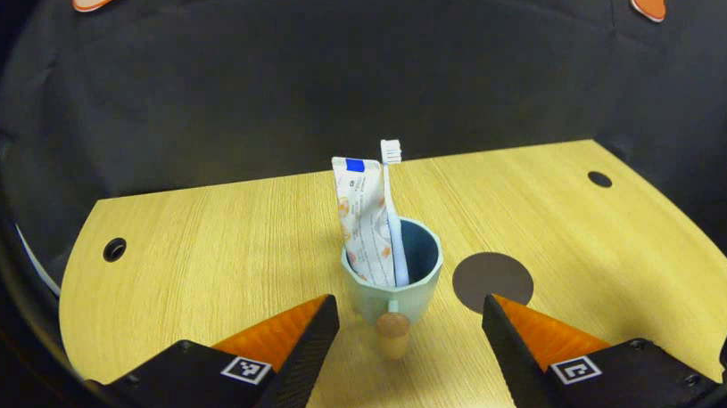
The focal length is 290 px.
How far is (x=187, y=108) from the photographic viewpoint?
0.333 m

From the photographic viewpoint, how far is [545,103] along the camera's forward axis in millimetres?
395

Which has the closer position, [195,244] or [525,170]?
[195,244]

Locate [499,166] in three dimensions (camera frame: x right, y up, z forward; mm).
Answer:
(248, 77, 477)

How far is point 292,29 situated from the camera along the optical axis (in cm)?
27.1

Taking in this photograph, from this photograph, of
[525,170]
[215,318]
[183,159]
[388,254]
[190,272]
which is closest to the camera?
[388,254]

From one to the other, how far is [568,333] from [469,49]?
38.1 centimetres

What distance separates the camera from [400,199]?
1.405 ft

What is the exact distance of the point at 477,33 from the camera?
290 millimetres

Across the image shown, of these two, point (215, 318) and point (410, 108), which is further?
point (410, 108)

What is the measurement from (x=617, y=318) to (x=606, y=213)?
0.229 meters

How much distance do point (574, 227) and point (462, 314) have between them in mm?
246

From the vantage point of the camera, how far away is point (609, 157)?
48.9 cm

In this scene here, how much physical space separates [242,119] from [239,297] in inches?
10.57

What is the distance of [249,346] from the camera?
3.83 inches

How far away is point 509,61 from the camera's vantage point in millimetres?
327

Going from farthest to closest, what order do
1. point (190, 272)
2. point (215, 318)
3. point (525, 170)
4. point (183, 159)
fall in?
point (525, 170) → point (183, 159) → point (190, 272) → point (215, 318)

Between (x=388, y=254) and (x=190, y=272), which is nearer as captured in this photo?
(x=388, y=254)

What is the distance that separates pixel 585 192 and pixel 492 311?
0.447 m

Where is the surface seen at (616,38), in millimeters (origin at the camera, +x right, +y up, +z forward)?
(436, 325, 263)

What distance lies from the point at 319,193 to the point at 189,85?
275mm

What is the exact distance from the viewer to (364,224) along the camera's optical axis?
0.212 m

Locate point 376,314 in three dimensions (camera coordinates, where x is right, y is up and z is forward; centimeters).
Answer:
(0.9, -11.3, 24.0)
